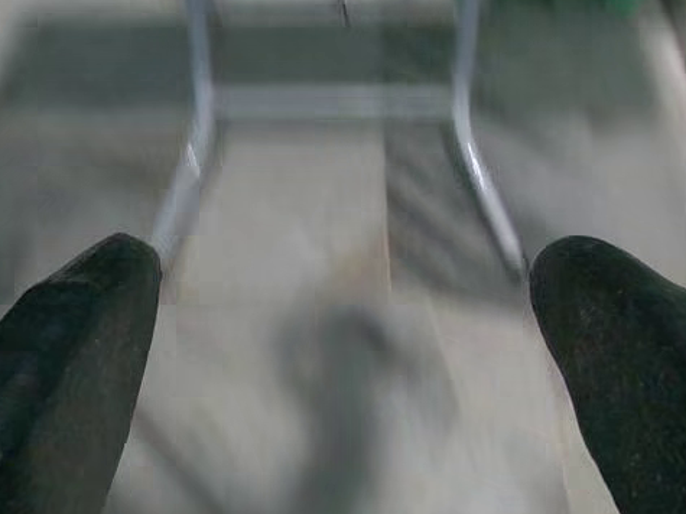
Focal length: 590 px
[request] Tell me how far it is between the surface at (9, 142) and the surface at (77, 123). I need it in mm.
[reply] about 113 mm
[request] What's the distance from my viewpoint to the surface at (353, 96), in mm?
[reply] about 925 mm
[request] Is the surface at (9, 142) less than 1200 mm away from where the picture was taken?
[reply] yes
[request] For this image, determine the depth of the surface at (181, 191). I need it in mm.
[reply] about 798 mm
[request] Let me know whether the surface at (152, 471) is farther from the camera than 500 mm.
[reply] yes
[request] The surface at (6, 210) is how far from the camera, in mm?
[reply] about 867 mm
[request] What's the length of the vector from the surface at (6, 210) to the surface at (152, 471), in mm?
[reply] about 469 mm
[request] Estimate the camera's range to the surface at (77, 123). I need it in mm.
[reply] about 929 mm
